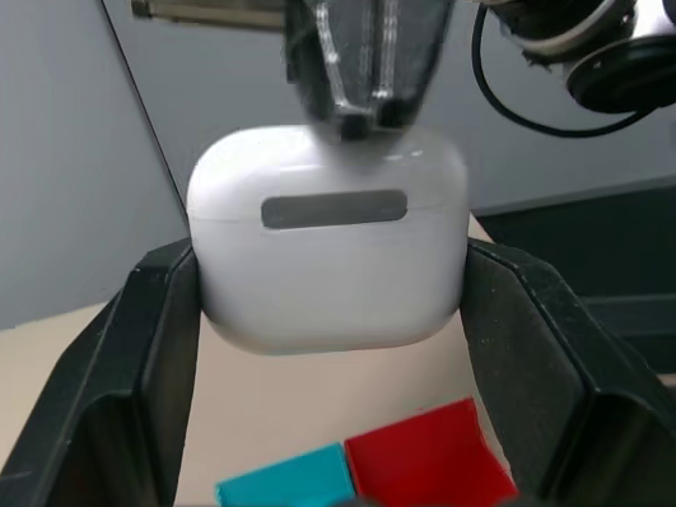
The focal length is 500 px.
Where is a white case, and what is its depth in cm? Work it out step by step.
Position in the image: (295, 284)
Edge pixels: (192, 239), (465, 239)
Size in pixels = 465 - 192 = 273 px
Actual size ~ 4.7 cm
Depth = focal length * actual size / size in pixels = 500 * 4.7 / 273 = 8.6 cm
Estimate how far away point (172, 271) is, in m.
0.08
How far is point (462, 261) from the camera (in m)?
0.09
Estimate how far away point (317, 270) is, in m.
0.09
